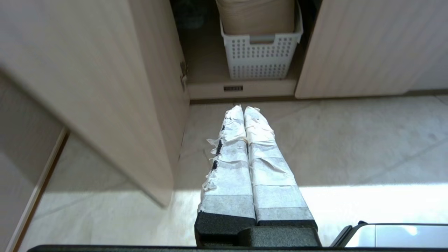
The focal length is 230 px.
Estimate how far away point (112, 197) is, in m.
0.744
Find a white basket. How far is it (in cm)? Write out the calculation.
Pixel: (259, 60)
Edge pixels: (226, 53), (300, 37)
Apparent size = √((300 - 226)² + (53 - 37)²) = 76 px
Physical size ≈ 24.7 cm
Distance = focal length × physical size / apparent size = 230 × 24.7 / 76 = 74.8 cm
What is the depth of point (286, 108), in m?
0.903
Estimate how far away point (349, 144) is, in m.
0.802
